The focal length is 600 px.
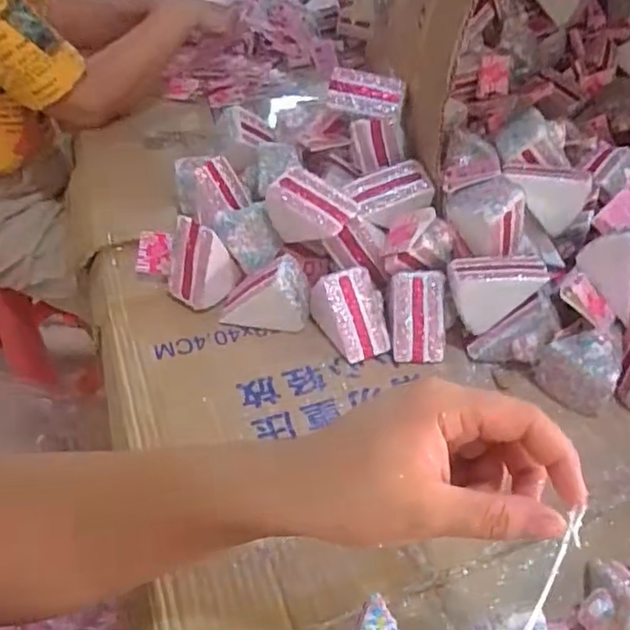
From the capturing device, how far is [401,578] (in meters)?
0.405

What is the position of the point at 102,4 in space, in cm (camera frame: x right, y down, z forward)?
(-37.7, -54.9, 115.3)

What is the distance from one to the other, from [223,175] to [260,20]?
26.73 inches

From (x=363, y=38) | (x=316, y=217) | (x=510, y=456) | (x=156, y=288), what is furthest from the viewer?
(x=363, y=38)

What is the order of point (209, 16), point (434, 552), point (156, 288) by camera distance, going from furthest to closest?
1. point (209, 16)
2. point (156, 288)
3. point (434, 552)

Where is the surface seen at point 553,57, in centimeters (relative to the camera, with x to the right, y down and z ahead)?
(37.5, -39.6, 95.4)

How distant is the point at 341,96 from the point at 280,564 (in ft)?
1.709

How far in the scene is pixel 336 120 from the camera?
0.722 meters

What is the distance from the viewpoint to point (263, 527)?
0.936 ft

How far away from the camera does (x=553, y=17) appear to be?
37.11 inches

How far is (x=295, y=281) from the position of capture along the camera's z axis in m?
0.603

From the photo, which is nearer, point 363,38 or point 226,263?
point 226,263

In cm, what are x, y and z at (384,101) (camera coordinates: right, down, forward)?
(8.0, -23.7, 69.9)

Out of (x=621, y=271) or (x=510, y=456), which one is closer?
(x=510, y=456)

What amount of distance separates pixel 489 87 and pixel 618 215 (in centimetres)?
36.1

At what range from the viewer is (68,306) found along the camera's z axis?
1.098 metres

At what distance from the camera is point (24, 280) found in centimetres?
109.2

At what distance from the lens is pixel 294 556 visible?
0.418 m

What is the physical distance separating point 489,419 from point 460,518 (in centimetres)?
4.6

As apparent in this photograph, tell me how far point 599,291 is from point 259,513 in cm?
41.2

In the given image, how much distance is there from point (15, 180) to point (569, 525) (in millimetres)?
1038

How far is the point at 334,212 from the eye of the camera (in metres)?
0.603

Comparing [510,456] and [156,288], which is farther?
[156,288]
